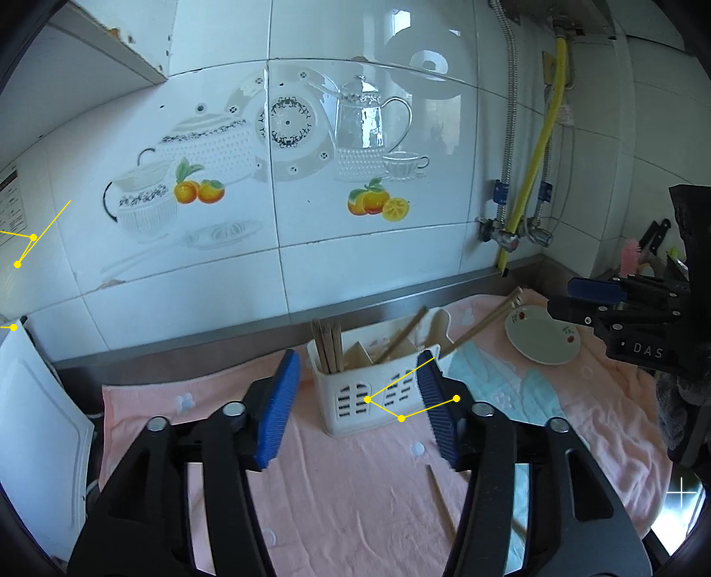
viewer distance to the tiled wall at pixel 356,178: 13.6 inches
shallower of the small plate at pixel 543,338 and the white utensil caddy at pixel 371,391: the white utensil caddy
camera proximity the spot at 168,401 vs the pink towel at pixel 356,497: the pink towel at pixel 356,497
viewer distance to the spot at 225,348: 14.3 inches
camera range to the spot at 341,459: 12.4 inches
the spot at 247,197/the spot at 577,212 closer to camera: the spot at 247,197
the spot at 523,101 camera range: 14.5 inches
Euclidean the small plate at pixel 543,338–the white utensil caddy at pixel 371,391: 16.3 inches
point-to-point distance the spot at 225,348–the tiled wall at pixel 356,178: 12.0 inches
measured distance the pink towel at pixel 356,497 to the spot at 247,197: 15.5 inches
